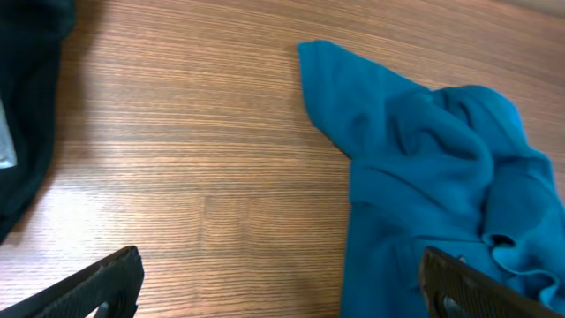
[request] What move in the plane perpendicular to the gripper's axis makes the tool tip face the black cloth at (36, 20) head-on? Reply in plain English.
[reply] Aiming the tool tip at the black cloth without moving forward requires 6.9 inches left and 2.8 inches up.
[request] Should the jaws be shifted right to match up with the blue garment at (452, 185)? Yes or no?
[reply] yes
[request] Range to the blue garment? Reply in plain English.
[reply] From the look of it, the blue garment is 9.5 inches from the camera.
[request] how far ahead along the gripper direction is the black cloth
Reply in plain English.
[reply] Moving straight along its axis, the tool tip reaches the level of the black cloth after 6.1 inches.
